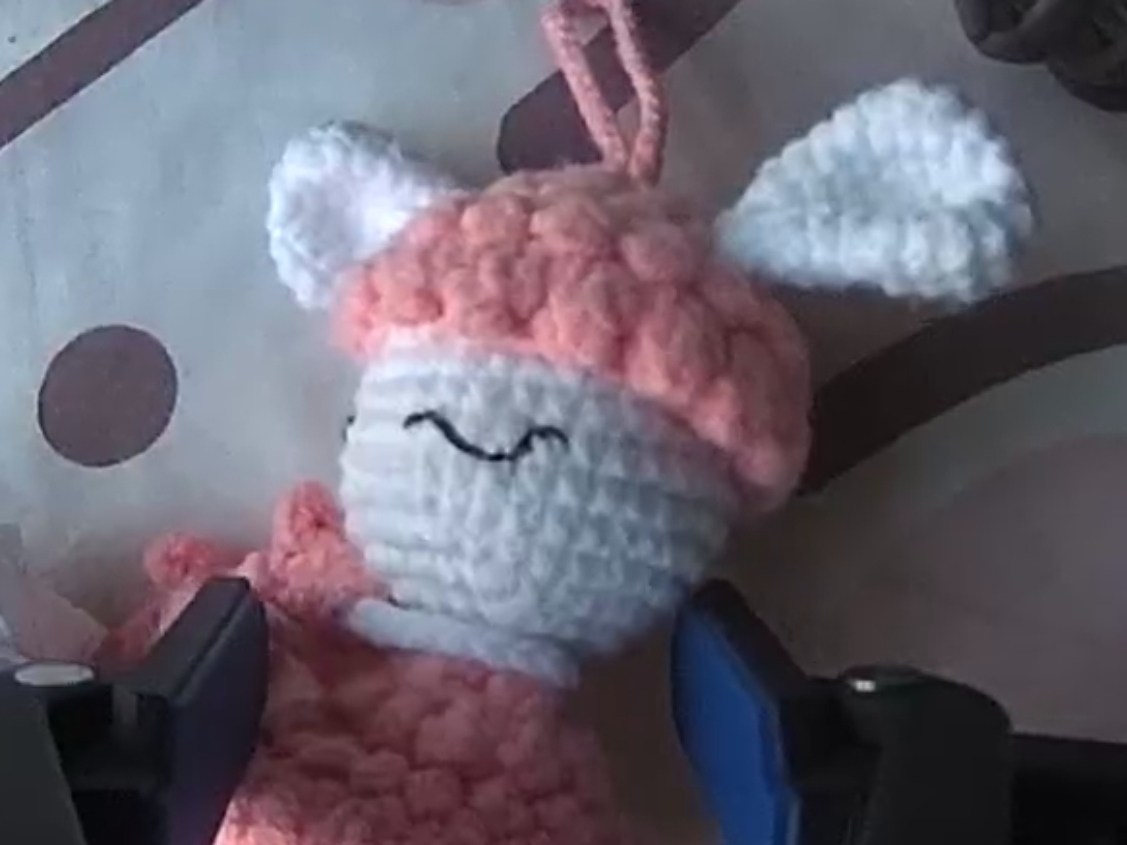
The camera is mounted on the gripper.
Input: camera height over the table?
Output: 0.191m
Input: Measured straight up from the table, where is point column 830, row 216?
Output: 0.045m
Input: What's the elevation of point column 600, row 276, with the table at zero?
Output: 0.049m
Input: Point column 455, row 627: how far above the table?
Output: 0.039m
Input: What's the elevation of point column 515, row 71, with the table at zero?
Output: 0.000m
